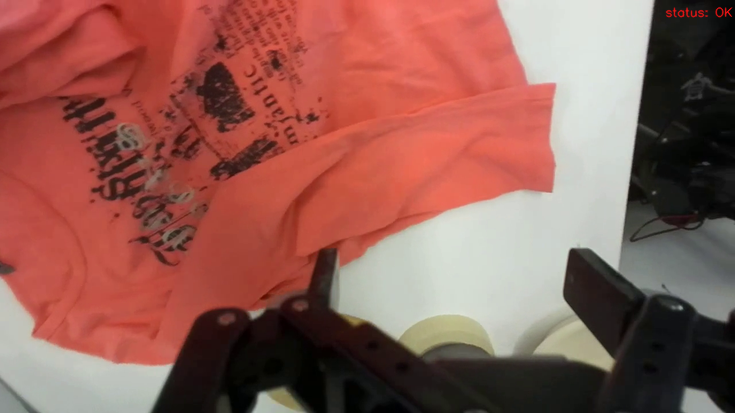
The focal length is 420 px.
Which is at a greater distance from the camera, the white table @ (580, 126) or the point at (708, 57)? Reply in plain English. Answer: The point at (708, 57), I'd say.
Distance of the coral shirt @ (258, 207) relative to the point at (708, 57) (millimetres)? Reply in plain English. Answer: I'd say 1084 mm.
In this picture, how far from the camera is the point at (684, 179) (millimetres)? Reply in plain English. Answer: It's roughly 642 mm from the lens.
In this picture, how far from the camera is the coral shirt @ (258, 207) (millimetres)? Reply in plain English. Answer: Looks like 372 mm.
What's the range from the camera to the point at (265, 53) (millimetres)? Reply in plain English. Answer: 324 mm from the camera.
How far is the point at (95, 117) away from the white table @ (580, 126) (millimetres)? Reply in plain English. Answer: 407 mm or so.
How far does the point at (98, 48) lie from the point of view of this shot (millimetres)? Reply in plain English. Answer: Estimated at 292 mm.
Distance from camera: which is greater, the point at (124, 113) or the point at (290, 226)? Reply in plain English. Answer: The point at (290, 226) sits farther back.
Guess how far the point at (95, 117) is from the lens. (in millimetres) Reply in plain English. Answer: About 340 mm from the camera.
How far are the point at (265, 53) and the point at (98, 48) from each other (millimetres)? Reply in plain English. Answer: 113 mm or so.
